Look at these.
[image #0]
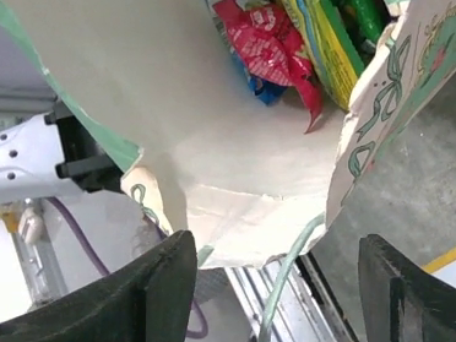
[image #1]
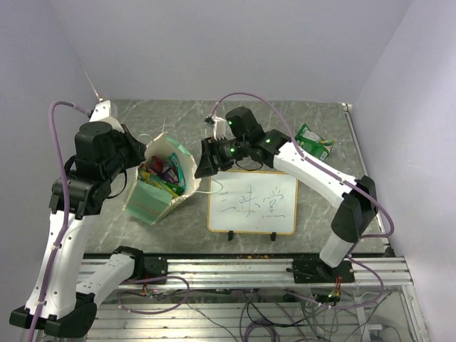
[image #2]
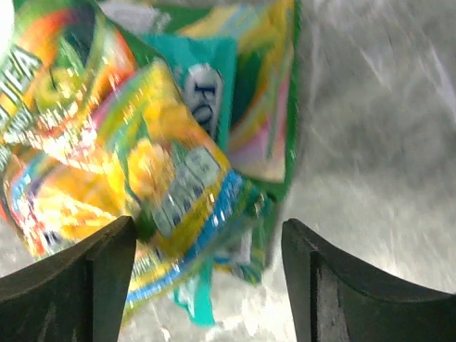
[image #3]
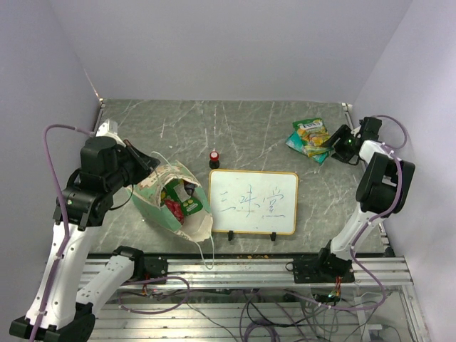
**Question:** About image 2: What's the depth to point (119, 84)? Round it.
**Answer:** 13 cm

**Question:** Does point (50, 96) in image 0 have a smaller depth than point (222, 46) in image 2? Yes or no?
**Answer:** no

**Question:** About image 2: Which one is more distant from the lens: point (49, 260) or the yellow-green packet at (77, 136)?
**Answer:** the yellow-green packet at (77, 136)

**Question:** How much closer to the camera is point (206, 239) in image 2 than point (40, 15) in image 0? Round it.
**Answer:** 10 cm

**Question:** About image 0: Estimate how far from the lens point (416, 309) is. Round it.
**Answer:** 8 cm

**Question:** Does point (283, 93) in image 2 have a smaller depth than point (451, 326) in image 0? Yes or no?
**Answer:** no

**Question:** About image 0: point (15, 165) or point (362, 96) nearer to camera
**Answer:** point (362, 96)

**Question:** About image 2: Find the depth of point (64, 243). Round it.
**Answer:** 15 cm

